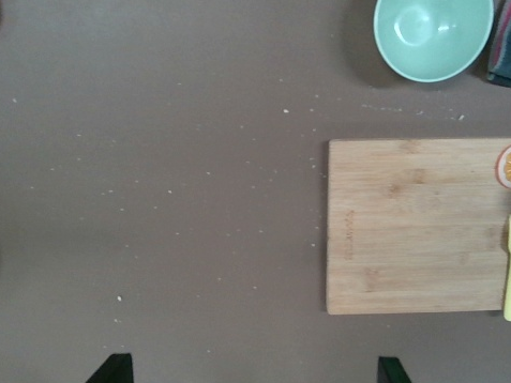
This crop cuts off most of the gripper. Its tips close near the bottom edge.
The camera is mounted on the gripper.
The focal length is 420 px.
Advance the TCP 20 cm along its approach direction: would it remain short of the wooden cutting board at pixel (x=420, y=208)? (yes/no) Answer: Yes
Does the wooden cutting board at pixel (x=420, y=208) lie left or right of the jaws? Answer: right
